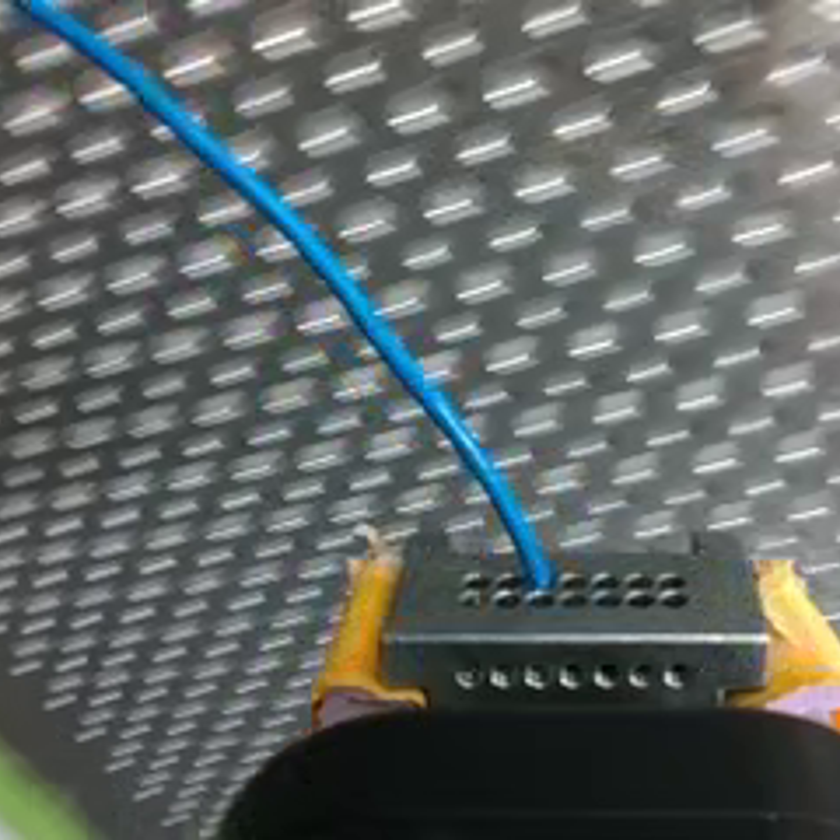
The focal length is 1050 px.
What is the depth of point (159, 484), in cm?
29.0
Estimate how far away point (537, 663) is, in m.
0.110
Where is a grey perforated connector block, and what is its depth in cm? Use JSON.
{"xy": [645, 631], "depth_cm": 11.0}
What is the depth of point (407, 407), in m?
0.258
